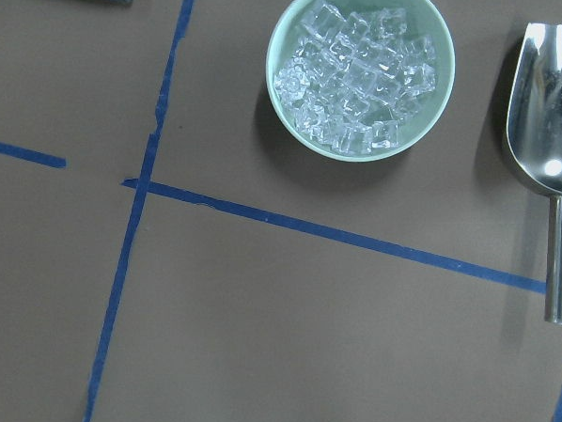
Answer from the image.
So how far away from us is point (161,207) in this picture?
Approx. 15.1 in.
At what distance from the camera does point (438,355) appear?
Approx. 14.9 in.
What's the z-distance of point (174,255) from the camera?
Approx. 15.1 in.
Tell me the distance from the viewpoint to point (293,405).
Approx. 15.1 in.
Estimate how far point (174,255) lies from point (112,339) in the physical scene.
Approx. 3.8 in.
